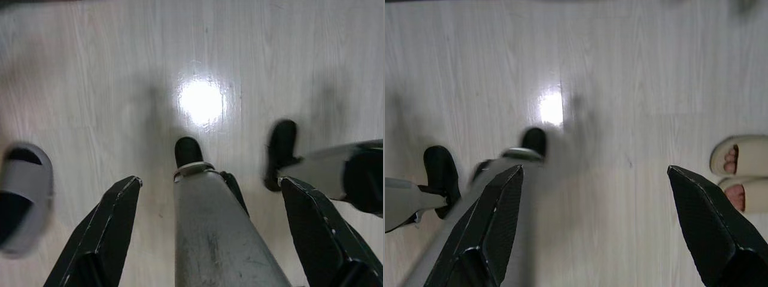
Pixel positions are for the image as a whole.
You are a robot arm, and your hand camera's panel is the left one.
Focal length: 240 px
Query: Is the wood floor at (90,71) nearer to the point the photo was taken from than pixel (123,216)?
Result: Nope
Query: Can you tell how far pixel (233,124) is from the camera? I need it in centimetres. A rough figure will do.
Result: I'd estimate 62cm.
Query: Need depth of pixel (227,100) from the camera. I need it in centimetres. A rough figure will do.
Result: 61cm from the camera.
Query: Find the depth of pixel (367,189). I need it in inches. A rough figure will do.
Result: Maybe 12in.
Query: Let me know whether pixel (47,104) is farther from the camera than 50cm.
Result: Yep
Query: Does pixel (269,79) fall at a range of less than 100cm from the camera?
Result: Yep
